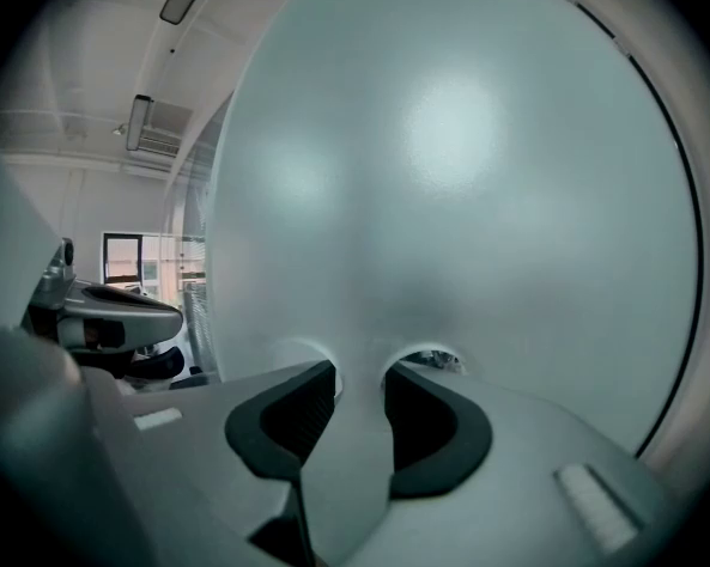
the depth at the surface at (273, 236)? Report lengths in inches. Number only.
4.9
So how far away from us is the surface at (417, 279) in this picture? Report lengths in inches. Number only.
4.5
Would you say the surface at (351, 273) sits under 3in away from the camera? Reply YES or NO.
NO
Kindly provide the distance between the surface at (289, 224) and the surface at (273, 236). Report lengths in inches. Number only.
0.6
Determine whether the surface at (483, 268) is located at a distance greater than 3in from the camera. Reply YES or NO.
YES
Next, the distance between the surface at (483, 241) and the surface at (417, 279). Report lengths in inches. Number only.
2.1
